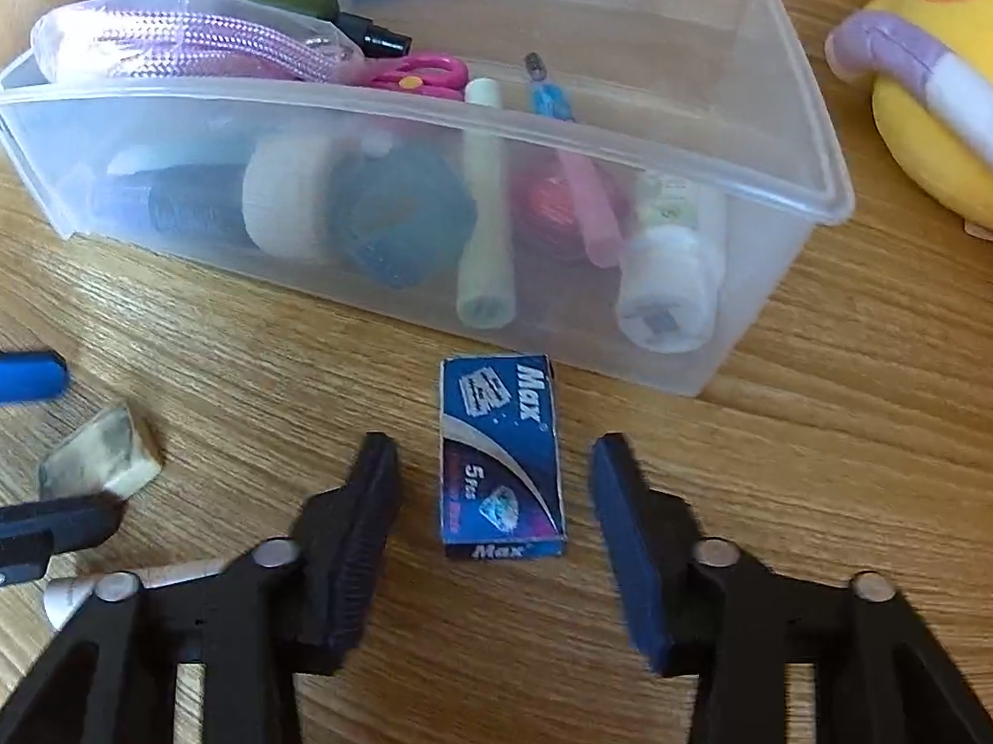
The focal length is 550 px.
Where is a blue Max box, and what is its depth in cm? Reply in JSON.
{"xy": [503, 509], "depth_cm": 11.4}
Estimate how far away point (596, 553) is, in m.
0.114
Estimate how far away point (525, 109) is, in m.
0.217
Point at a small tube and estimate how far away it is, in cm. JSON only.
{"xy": [488, 265], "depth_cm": 11.9}
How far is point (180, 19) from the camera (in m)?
0.123
